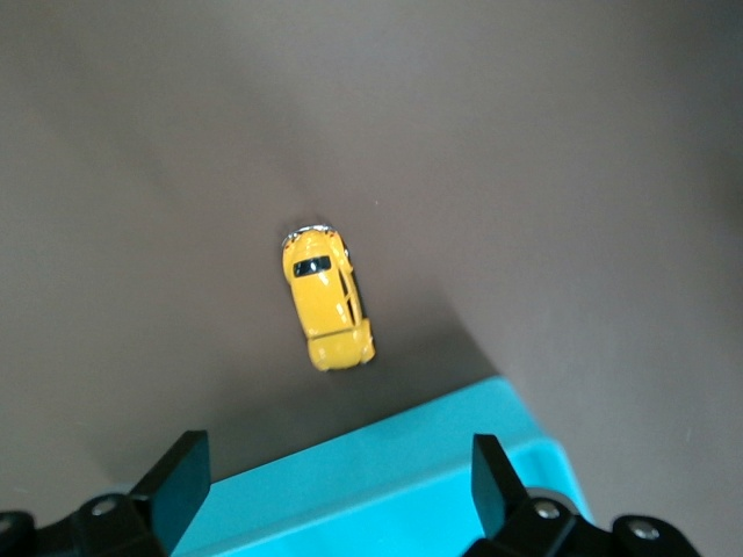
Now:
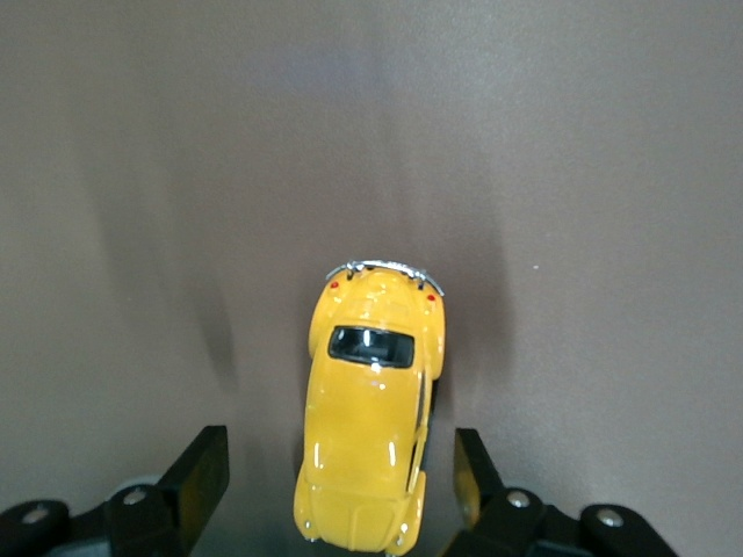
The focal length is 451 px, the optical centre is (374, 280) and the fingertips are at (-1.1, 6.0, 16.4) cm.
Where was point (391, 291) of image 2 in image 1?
[313, 239]
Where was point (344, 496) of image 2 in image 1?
[329, 340]
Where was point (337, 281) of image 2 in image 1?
[287, 245]
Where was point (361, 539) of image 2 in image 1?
[347, 359]
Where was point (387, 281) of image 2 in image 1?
[310, 236]
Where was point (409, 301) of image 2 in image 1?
[322, 240]
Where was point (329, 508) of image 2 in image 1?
[326, 350]
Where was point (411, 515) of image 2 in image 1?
[366, 340]
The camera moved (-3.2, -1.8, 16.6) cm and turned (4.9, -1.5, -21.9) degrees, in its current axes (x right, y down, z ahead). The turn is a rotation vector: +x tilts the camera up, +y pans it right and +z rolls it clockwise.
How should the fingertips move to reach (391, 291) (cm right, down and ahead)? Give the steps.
Same point in image 1: (313, 239)
Lens distortion: small
Corrected for the turn = (313, 239) rotated by (-4.9, 1.5, 21.9) degrees = (337, 259)
Shift in x = 337 - 391 = -54 px
Pixels from centre = 337 - 374 = -37 px
Depth = (focal length · move right - pixels from centre · move ahead) / shift = (451 · (-3.2) - (-37) · 16.6) / (-54) = (-1443.2 - (-614.2)) / (-54) = -829 / (-54) = 15.4 cm
Right of the camera = (x - centre x) · depth / focal length = (391 - 374) · 15.4 / 451 = 0.6 cm
Down from the camera = (y - centre y) · depth / focal length = (291 - 280) · 15.4 / 451 = 0.4 cm
Offset = (right, down, depth) - fingertips = (0.6, 0.4, 15.4) - (-1.1, 6.0, 16.4) = (1.7, -5.6, -1.0) cm
Between the fingers? no
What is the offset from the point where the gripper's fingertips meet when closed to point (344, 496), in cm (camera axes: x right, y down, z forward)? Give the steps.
Same point in image 1: (329, 340)
Lens distortion: small
Corrected for the turn = (329, 340) rotated by (-4.9, 1.5, 21.9) degrees = (313, 359)
Shift in y = 359 - 496 = -137 px
Pixels from centre = 359 - 280 = 79 px
Depth = (focal length · move down - pixels from centre · move ahead) / shift = (451 · (-1.8) - 79 · 16.6) / (-137) = (-811.8 - 1311.4) / (-137) = -2123.2 / (-137) = 15.5 cm
Right of the camera = (x - centre x) · depth / focal length = (344 - 374) · 15.5 / 451 = -1.0 cm
Down from the camera = (y - centre y) · depth / focal length = (496 - 280) · 15.5 / 451 = 7.4 cm
Offset = (right, down, depth) - fingertips = (-1.0, 7.4, 15.5) - (-1.1, 6.0, 16.4) = (0.1, 1.4, -0.9) cm
Between the fingers? maybe
